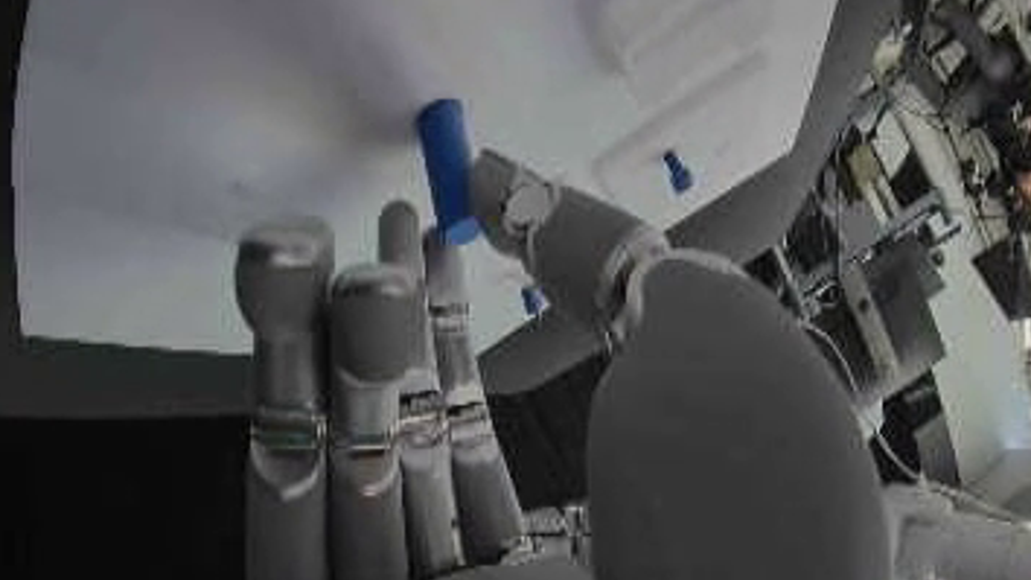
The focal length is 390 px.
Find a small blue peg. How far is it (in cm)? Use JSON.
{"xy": [444, 164], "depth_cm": 12.0}
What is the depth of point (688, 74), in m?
0.166
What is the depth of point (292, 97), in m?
0.099
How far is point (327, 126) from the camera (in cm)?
11.5
